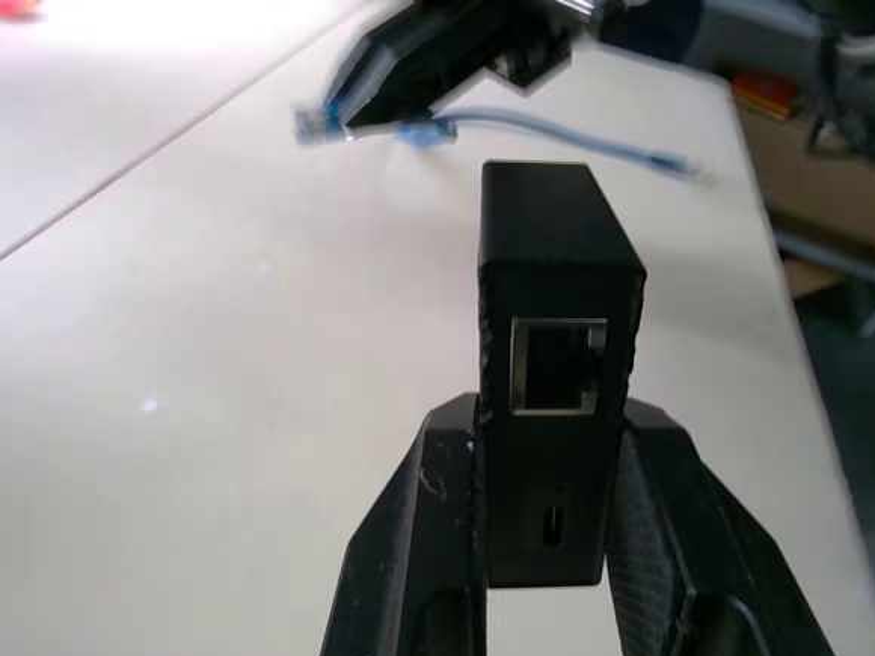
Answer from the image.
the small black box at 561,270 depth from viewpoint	76 millimetres.
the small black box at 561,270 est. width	20 millimetres.
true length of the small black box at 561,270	72 millimetres.
